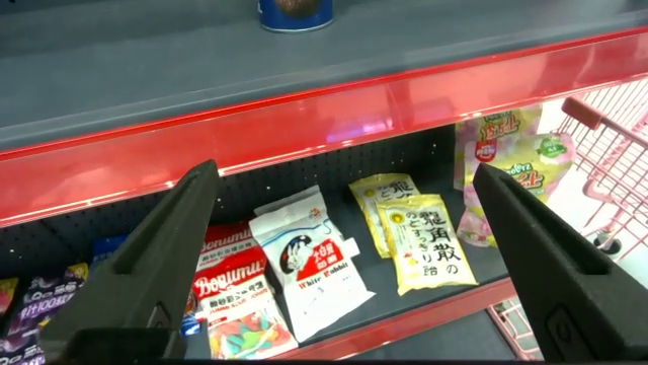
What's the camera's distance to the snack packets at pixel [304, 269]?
I'd say 547 mm.
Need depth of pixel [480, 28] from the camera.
254 mm or so.
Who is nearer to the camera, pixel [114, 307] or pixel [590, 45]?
The closer one is pixel [114, 307].
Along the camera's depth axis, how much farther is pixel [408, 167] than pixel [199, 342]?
That's about 228 mm.
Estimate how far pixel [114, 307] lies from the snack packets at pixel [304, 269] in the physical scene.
Around 490 mm.
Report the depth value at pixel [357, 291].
544 mm or so.
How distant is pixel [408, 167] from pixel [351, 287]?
That's roughly 316 mm.
